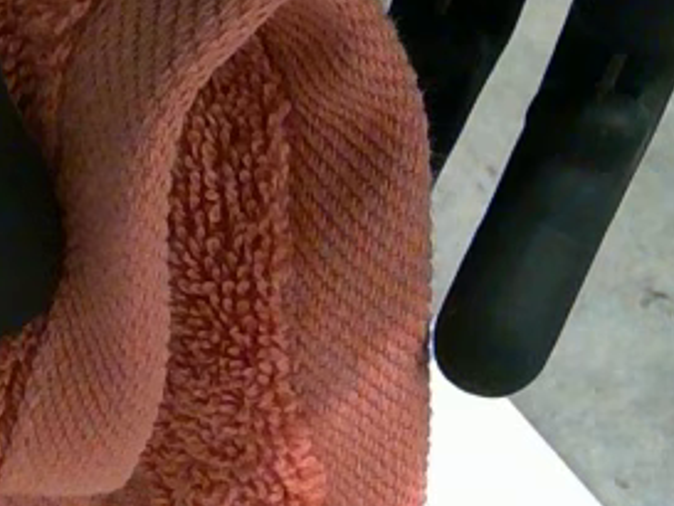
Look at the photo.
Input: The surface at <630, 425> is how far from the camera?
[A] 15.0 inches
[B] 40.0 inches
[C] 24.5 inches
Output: C
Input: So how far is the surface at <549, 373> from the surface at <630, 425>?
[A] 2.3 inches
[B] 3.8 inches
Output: A
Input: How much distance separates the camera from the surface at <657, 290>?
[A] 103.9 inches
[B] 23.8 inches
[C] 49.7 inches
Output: B
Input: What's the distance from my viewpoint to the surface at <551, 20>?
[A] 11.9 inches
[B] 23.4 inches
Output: B
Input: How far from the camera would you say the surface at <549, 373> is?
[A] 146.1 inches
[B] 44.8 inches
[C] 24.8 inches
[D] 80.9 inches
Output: C
